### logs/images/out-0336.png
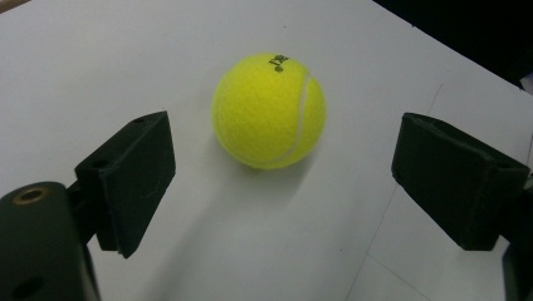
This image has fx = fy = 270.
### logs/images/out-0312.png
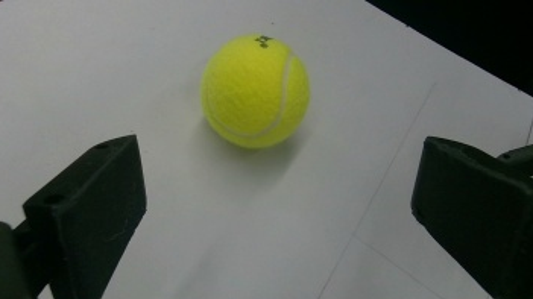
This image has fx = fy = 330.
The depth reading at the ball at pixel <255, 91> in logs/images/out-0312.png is 6.8 in.
